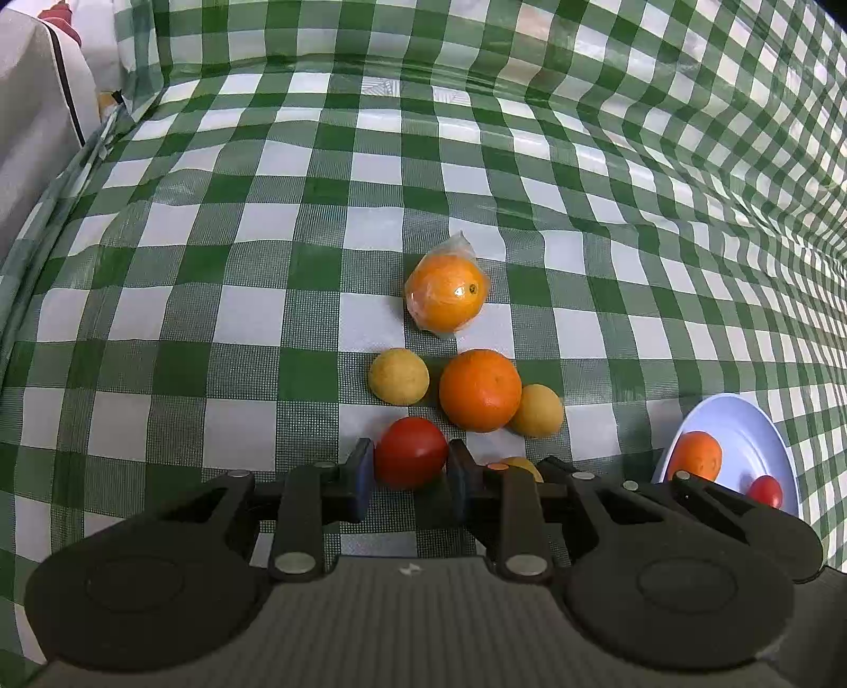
Q: Compared with the spot now at the image centre, does the pale blue plate at (715, 419) slip out of the picture later or earlier when the camera turns left?
A: earlier
Q: Once the photo is flipped top to bottom, which side of the frame holds the pale blue plate at (715, 419), right or left?
A: right
